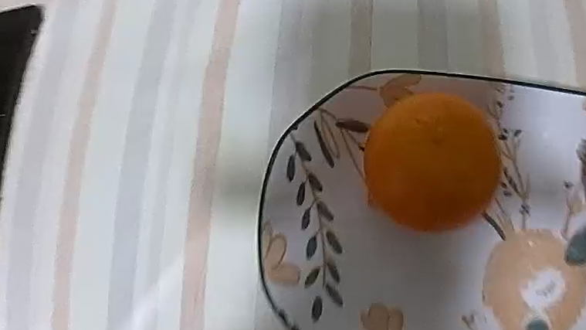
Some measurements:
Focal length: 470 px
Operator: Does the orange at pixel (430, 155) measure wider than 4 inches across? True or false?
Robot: False.
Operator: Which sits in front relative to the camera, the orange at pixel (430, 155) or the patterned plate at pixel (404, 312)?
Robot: orange
